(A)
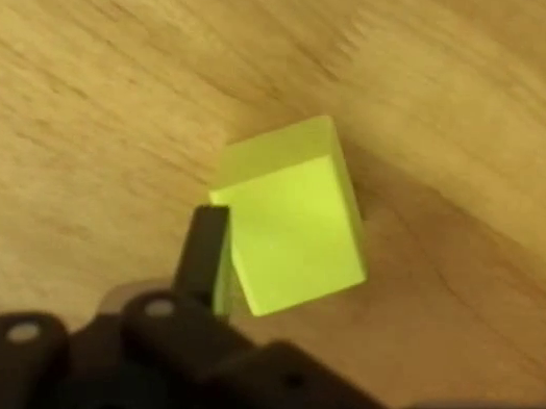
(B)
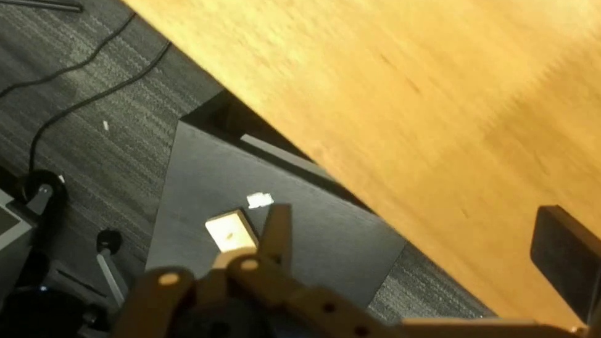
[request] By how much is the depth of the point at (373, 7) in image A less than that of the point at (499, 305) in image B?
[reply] 66 millimeters
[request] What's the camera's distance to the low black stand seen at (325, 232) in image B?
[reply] 571 millimeters
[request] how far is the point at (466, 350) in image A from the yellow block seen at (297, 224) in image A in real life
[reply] 86 millimeters
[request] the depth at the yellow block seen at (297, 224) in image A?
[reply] 170 millimeters
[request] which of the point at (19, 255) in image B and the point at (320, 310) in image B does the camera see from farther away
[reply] the point at (19, 255) in image B
